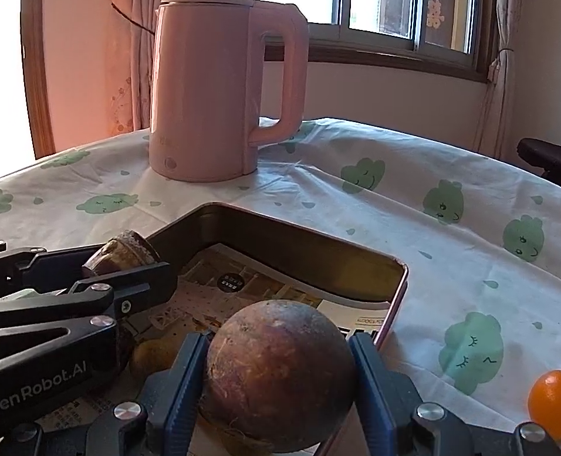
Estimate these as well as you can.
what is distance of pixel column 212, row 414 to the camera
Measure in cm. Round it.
9 cm.
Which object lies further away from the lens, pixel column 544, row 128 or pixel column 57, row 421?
Pixel column 544, row 128.
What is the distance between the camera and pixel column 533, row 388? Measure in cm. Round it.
15 cm.
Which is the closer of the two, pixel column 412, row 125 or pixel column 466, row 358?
Pixel column 466, row 358.
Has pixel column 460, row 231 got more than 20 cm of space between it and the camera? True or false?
True.
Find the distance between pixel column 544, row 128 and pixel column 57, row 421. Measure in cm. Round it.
262 cm.
